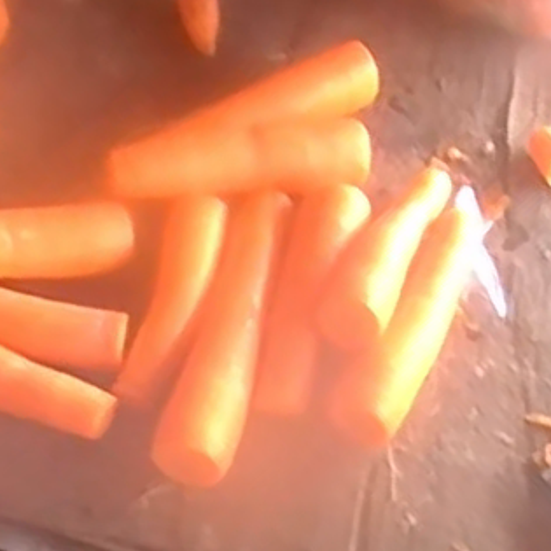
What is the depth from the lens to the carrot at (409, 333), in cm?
61.7
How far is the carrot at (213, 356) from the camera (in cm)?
60.7
